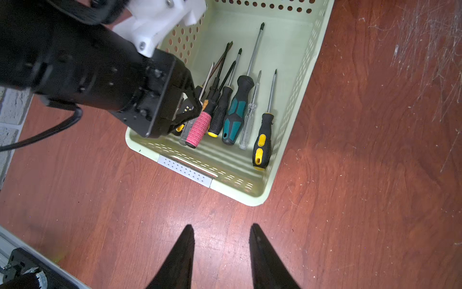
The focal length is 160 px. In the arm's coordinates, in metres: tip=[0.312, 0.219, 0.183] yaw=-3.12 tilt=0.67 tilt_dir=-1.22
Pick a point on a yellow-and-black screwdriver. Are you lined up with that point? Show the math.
Yellow-and-black screwdriver: pixel (262, 147)
Spot straight below the gripper: (241, 202)
Gap right in the picture: about 0.025 m
Gap up in the picture: about 0.064 m
Picture right, in the arm's axes = (cos(yaw), sin(yaw)) = (cos(-3.12), sin(-3.12)) = (-1.000, -0.022)
Picture up, in the arm's axes = (-sin(yaw), cos(yaw)) = (0.022, -1.000)
Move = gap right * picture right + gap up * picture up = 0.025 * (-1.000, -0.022) + 0.064 * (0.022, -1.000) = (-0.024, -0.065) m
New position = tip + move = (0.312, 0.219) + (-0.024, -0.065) = (0.288, 0.154) m
Distance to move = sqrt((-0.024)^2 + (-0.065)^2) = 0.069 m
Lined up (within 0.02 m)? 0.069 >= 0.02, so no
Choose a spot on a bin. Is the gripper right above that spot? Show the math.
Bin: pixel (217, 165)
Spot straight below the gripper: (241, 202)
Gap right in the picture: about -0.050 m
Gap up in the picture: about 0.041 m
Picture right, in the arm's axes = (cos(yaw), sin(yaw)) = (cos(-3.12), sin(-3.12)) = (-1.000, -0.022)
Picture up, in the arm's axes = (-sin(yaw), cos(yaw)) = (0.022, -1.000)
Move = gap right * picture right + gap up * picture up = -0.050 * (-1.000, -0.022) + 0.041 * (0.022, -1.000) = (0.051, -0.040) m
New position = tip + move = (0.312, 0.219) + (0.051, -0.040) = (0.363, 0.179) m
Distance to move = sqrt(0.051^2 + (-0.040)^2) = 0.065 m
Lined up (within 0.02 m)? 0.065 >= 0.02, so no
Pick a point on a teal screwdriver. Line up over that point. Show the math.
Teal screwdriver: pixel (233, 122)
Spot straight below the gripper: (241, 202)
Gap right in the picture: about -0.017 m
Gap up in the picture: about 0.100 m
Picture right, in the arm's axes = (cos(yaw), sin(yaw)) = (cos(-3.12), sin(-3.12)) = (-1.000, -0.022)
Picture up, in the arm's axes = (-sin(yaw), cos(yaw)) = (0.022, -1.000)
Move = gap right * picture right + gap up * picture up = -0.017 * (-1.000, -0.022) + 0.100 * (0.022, -1.000) = (0.019, -0.100) m
New position = tip + move = (0.312, 0.219) + (0.019, -0.100) = (0.331, 0.119) m
Distance to move = sqrt(0.019^2 + (-0.100)^2) = 0.102 m
Lined up already (within 0.02 m)? 0.102 >= 0.02, so no
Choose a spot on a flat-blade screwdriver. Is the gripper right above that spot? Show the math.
Flat-blade screwdriver: pixel (252, 106)
Spot straight below the gripper: (241, 202)
Gap right in the picture: about 0.012 m
Gap up in the picture: about 0.130 m
Picture right, in the arm's axes = (cos(yaw), sin(yaw)) = (cos(-3.12), sin(-3.12)) = (-1.000, -0.022)
Picture up, in the arm's axes = (-sin(yaw), cos(yaw)) = (0.022, -1.000)
Move = gap right * picture right + gap up * picture up = 0.012 * (-1.000, -0.022) + 0.130 * (0.022, -1.000) = (-0.009, -0.130) m
New position = tip + move = (0.312, 0.219) + (-0.009, -0.130) = (0.303, 0.089) m
Distance to move = sqrt((-0.009)^2 + (-0.130)^2) = 0.130 m
Lined up (within 0.02 m)? 0.130 >= 0.02, so no
